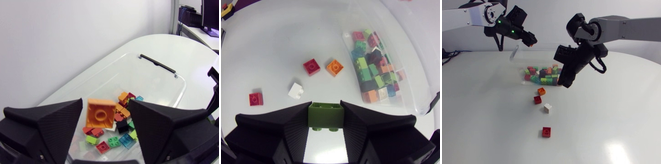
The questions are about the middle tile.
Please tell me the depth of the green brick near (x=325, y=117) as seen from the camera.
9.2cm
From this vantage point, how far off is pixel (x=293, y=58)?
26.7cm
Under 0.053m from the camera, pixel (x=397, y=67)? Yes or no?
No
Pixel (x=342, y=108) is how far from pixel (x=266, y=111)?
22.1cm
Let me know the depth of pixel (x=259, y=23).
27.9cm
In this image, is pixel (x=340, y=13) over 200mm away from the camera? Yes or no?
Yes
